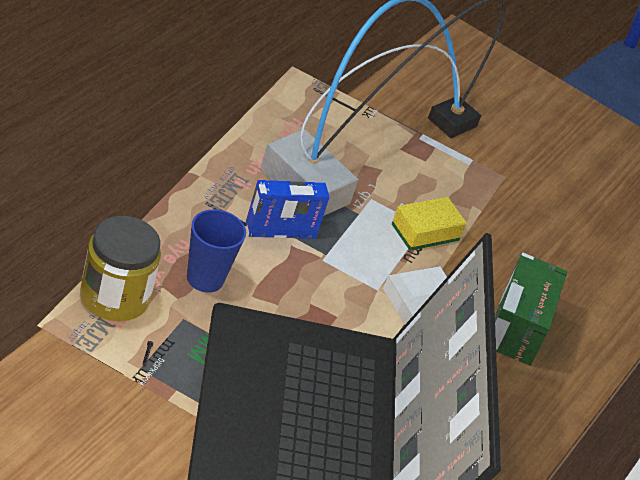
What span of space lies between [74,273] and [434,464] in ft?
5.246

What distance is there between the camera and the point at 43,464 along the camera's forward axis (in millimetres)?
1718

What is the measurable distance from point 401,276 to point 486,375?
37.4 centimetres

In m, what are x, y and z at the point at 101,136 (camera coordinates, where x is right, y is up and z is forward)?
(-0.496, 0.235, 3.487)

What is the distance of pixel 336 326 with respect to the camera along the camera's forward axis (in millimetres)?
1979

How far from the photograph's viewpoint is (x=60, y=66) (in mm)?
3626

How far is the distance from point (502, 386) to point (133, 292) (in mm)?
492

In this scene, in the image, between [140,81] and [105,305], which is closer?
[105,305]

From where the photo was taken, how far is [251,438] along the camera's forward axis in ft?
5.905

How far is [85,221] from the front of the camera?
328.2 cm

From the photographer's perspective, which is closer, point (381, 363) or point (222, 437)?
point (222, 437)

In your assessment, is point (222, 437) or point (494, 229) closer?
point (222, 437)

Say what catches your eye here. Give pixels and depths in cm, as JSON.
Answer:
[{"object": "box", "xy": [527, 308], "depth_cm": 198.0}, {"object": "cup", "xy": [213, 248], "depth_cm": 189.7}]

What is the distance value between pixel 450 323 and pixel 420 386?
0.274ft

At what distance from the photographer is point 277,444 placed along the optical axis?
70.98 inches

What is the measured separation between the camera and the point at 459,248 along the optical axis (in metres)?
2.144

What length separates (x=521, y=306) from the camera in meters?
1.980

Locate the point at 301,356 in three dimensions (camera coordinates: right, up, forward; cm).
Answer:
(-2.3, -14.5, 191.1)
